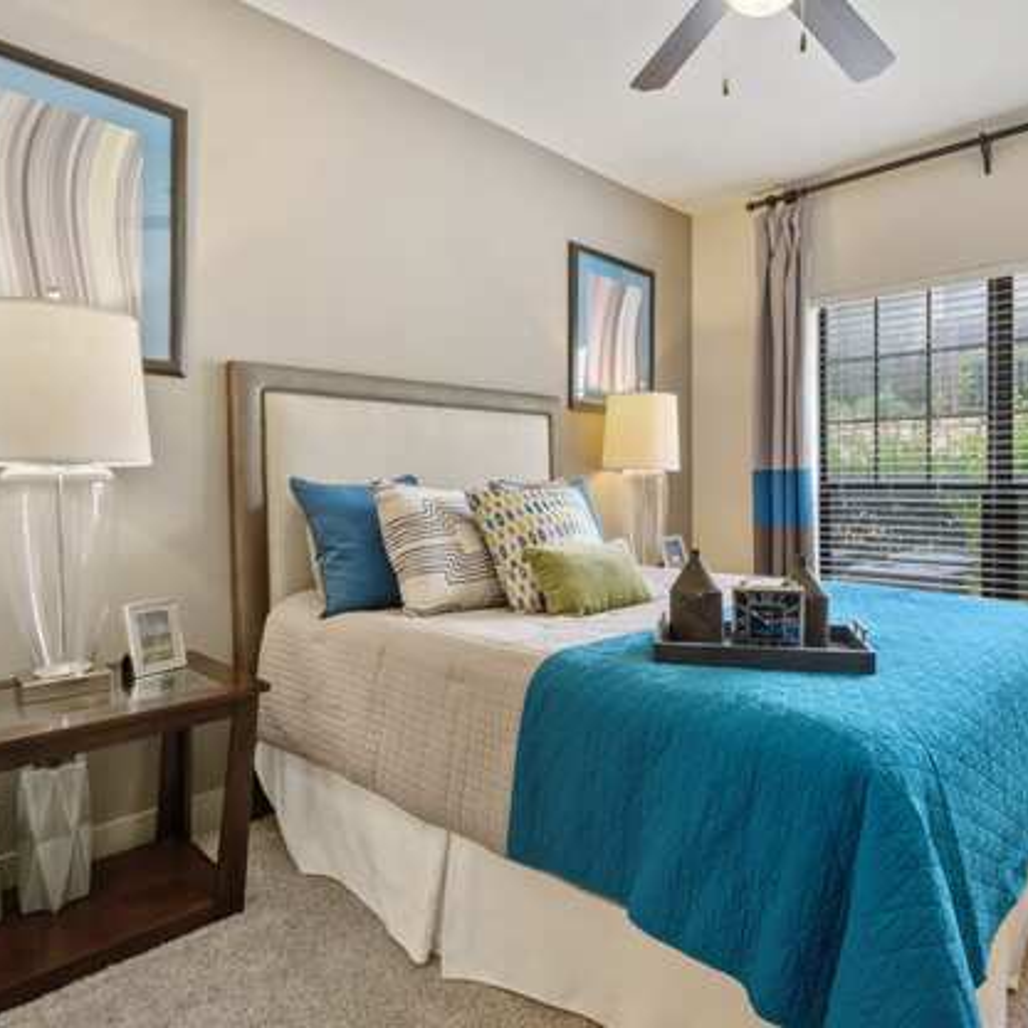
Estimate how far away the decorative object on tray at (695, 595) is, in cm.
164.4
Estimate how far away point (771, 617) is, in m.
1.61
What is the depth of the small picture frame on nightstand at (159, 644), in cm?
191.1
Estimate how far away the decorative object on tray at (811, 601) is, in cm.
162.7
